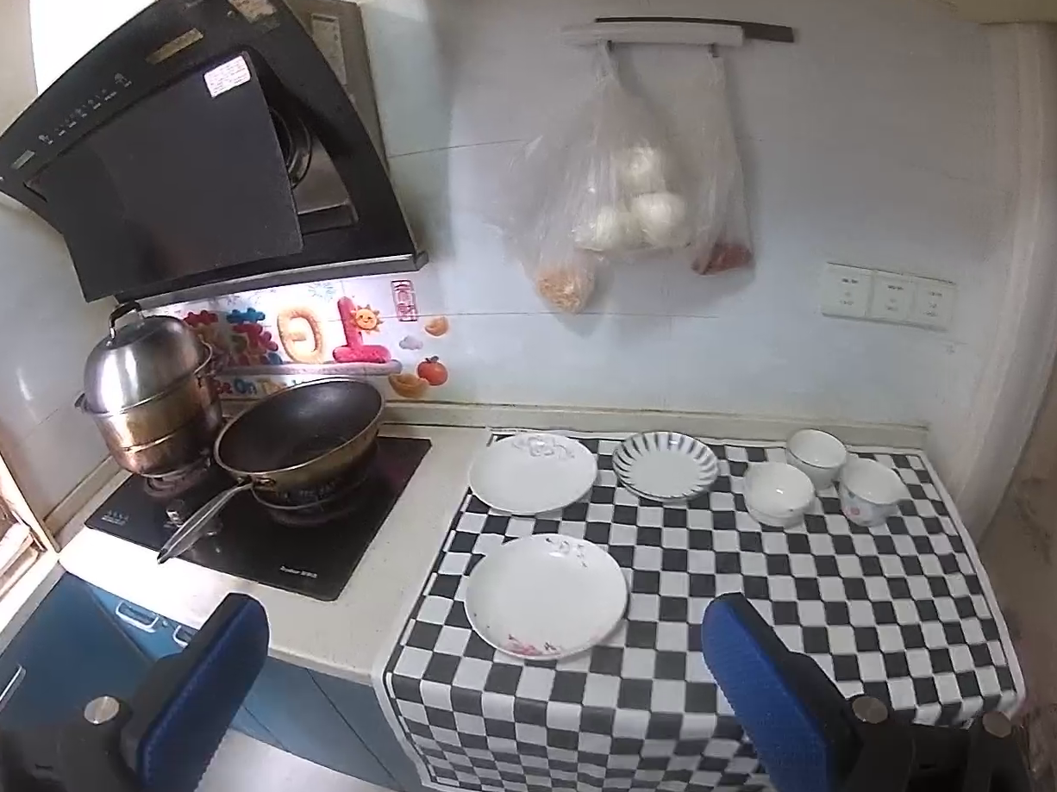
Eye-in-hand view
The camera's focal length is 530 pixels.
The camera depth at the plain white ceramic bowl at (778, 492) is 70.2 cm.
The distance between the lens and the stove is 76.7 cm.
From the image, the width of the white dish at (548, 596) is estimated at 20.0 cm.
